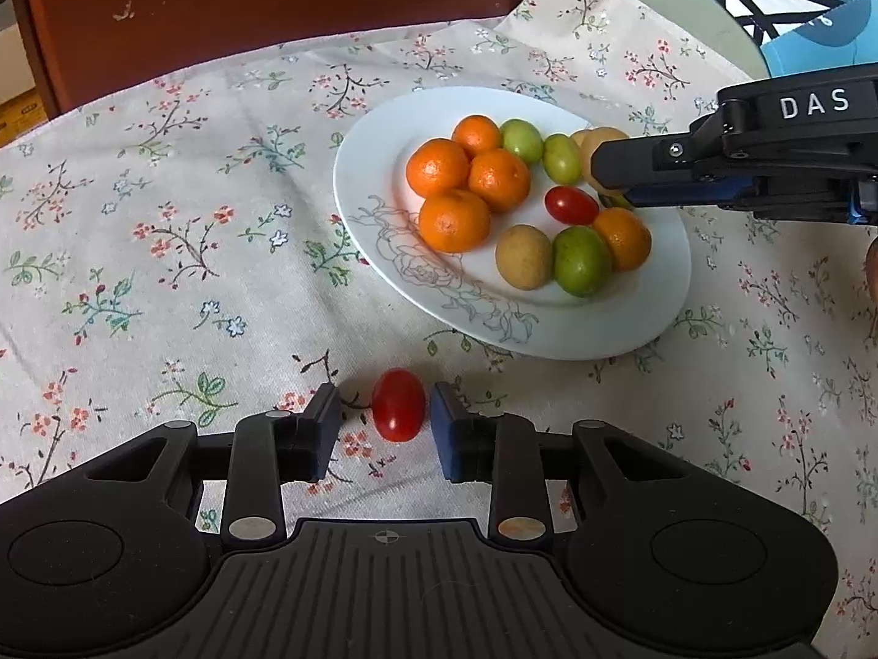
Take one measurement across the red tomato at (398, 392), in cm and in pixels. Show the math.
Real size ≈ 2.7 cm
Edges: (398, 367), (398, 441)
Apparent size = 441 − 367 = 74 px
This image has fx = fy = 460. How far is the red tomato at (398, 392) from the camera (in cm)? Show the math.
Distance = focal length × real size / apparent size = 460 × 2.7 / 74 = 16.8 cm
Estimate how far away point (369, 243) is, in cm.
20.2
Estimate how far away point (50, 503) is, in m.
0.05
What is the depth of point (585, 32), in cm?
36.1
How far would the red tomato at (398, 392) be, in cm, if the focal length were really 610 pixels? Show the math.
Distance = focal length × real size / apparent size = 610 × 2.7 / 74 = 22.3 cm
